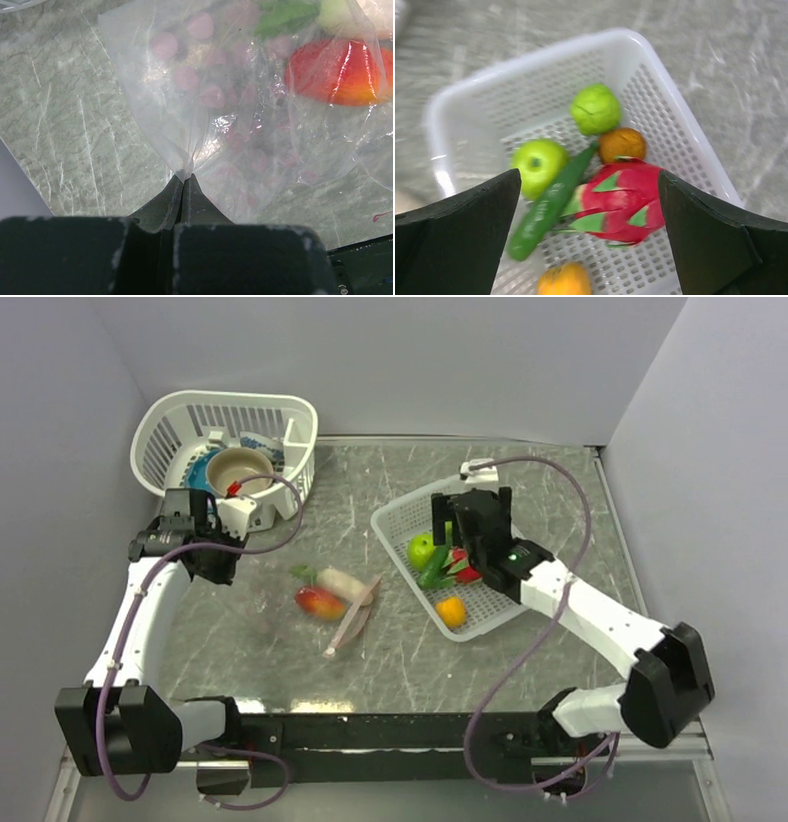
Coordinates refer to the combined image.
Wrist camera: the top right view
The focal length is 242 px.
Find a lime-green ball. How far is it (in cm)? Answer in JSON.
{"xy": [596, 109], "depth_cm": 30.0}
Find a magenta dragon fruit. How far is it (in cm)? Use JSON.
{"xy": [625, 200], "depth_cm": 24.2}
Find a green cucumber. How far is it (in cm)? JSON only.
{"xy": [548, 206], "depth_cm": 25.3}
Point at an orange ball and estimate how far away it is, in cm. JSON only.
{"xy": [622, 144], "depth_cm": 30.9}
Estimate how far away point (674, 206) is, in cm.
11.5
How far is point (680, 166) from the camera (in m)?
0.296
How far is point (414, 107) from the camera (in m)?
0.365
